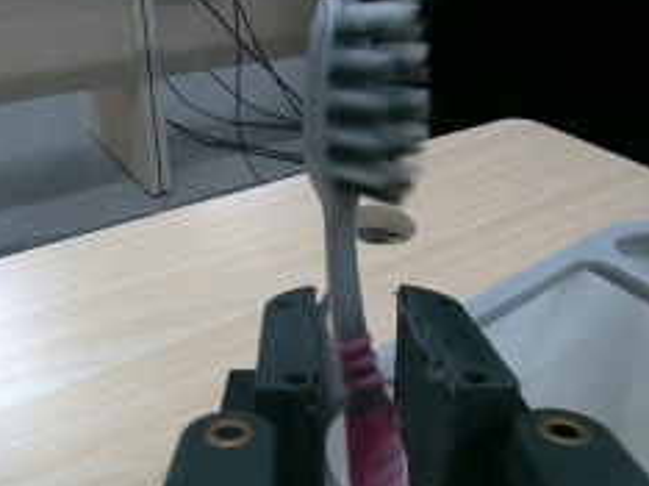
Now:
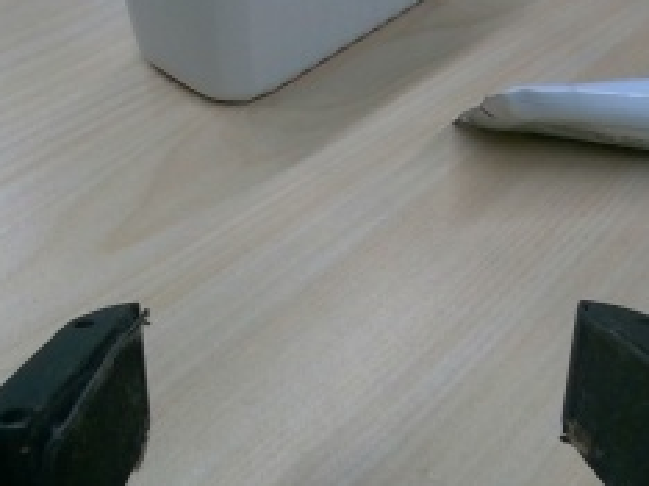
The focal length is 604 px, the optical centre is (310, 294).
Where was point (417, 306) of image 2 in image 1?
out of view
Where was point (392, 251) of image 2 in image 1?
out of view
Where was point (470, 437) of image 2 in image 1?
out of view
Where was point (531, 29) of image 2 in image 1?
out of view
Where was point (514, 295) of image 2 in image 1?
out of view
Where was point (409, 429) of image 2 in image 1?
out of view
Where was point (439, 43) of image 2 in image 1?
out of view
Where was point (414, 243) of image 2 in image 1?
out of view
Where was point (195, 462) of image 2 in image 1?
out of view
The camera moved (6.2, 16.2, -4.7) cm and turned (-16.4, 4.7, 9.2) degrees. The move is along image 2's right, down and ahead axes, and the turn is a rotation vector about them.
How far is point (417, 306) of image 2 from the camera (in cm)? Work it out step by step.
Same point in image 1: out of view, so can't triangulate
Depth by eye ~ 17.8 cm
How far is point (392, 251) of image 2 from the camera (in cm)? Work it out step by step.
Same point in image 1: out of view, so can't triangulate
Depth by eye ~ 19.0 cm
